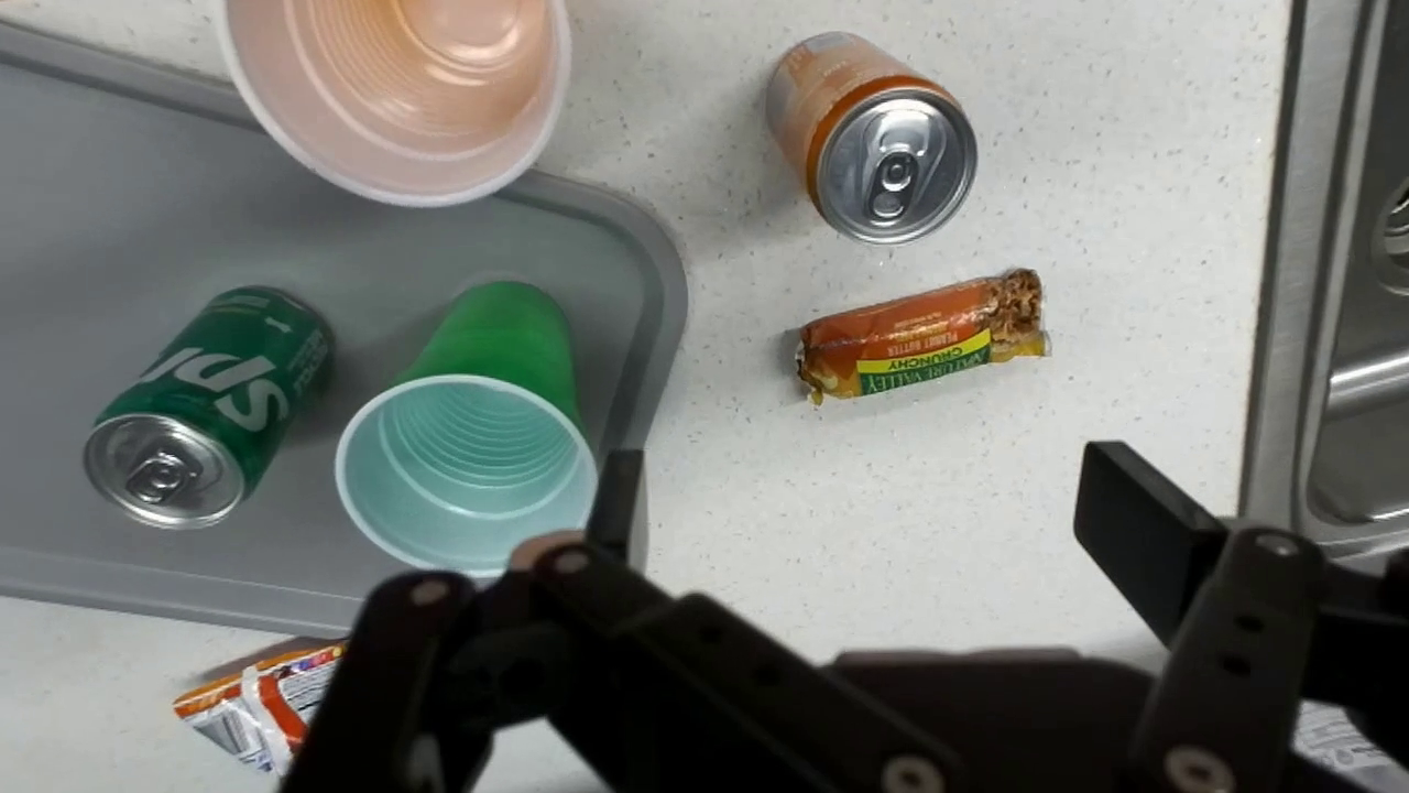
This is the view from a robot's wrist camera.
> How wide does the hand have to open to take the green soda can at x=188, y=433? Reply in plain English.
I'd estimate 0.057 m.
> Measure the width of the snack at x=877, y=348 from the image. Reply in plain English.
It's about 0.042 m across.
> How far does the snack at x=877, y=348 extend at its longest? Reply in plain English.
Around 0.122 m long.
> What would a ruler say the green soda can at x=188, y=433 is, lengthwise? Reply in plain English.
About 0.111 m, I think.
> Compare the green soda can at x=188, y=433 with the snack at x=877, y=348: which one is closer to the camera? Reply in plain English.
It's the green soda can.
